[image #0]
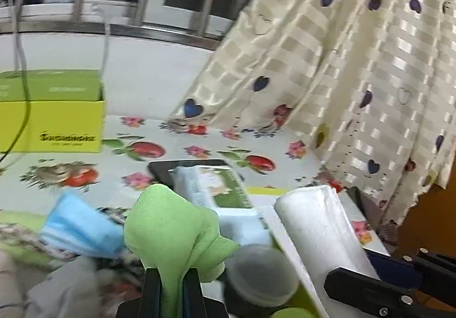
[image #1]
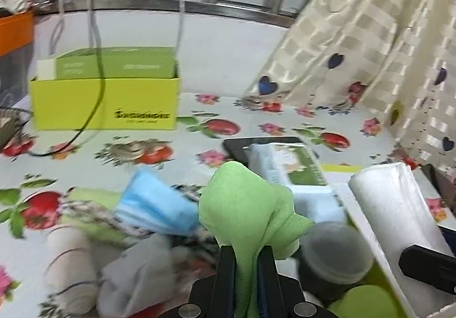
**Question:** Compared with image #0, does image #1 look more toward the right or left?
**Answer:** left

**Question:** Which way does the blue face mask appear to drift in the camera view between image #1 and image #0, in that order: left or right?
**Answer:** left

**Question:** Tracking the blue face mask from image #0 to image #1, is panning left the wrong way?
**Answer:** yes

